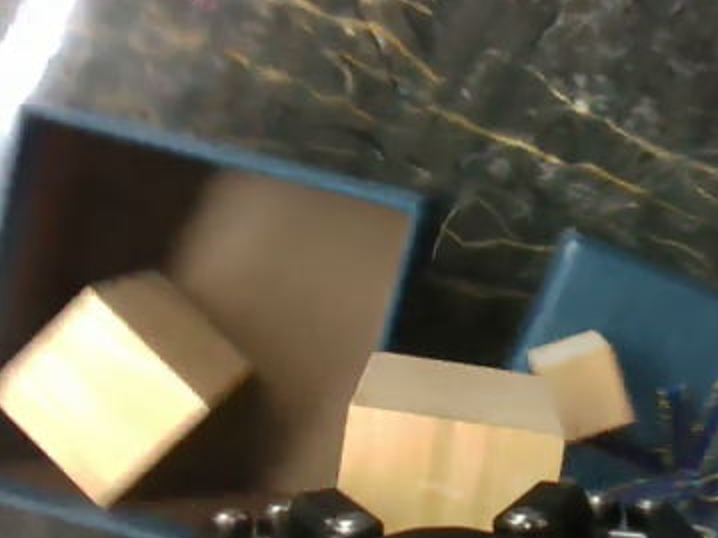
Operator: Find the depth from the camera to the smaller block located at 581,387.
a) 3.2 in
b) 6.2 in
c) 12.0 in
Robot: c)
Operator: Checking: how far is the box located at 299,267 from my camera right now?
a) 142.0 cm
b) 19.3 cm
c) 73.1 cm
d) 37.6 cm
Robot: d)
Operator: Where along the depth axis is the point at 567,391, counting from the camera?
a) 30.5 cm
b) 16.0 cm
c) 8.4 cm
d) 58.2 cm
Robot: a)
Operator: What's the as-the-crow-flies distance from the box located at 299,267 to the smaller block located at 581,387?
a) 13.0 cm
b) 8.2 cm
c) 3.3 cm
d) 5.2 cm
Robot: a)
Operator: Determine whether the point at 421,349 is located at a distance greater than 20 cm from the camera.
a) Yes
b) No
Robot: a)
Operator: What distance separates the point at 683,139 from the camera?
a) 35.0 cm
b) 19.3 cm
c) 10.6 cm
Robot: a)
